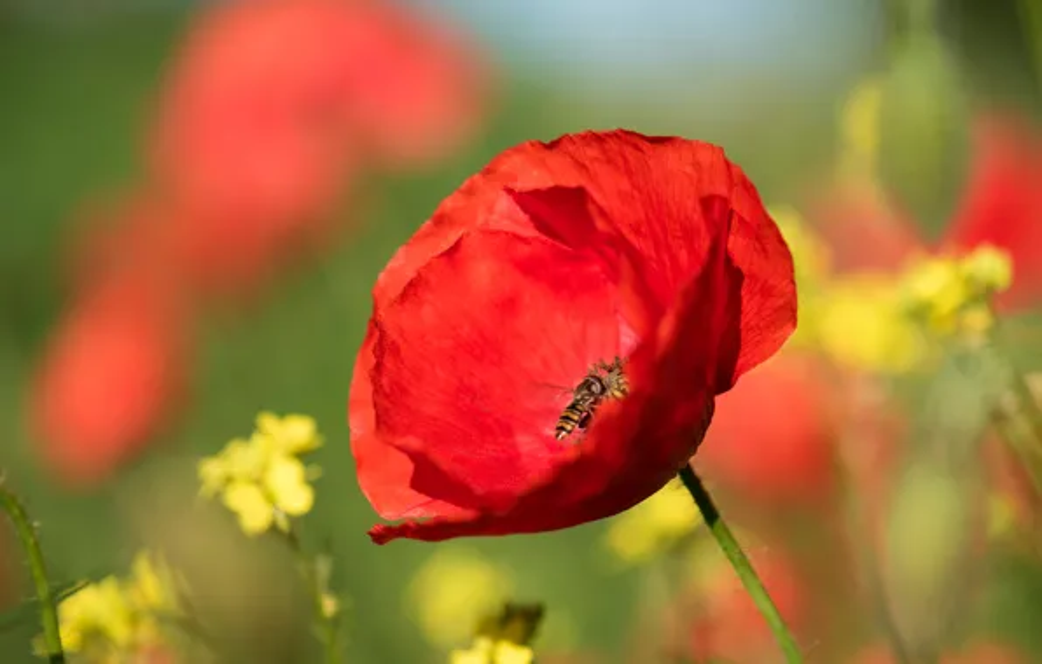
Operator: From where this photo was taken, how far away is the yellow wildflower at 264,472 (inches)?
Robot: 12.3 in
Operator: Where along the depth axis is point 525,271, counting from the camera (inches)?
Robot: 12.5 in
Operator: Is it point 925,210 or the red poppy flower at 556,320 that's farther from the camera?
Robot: point 925,210
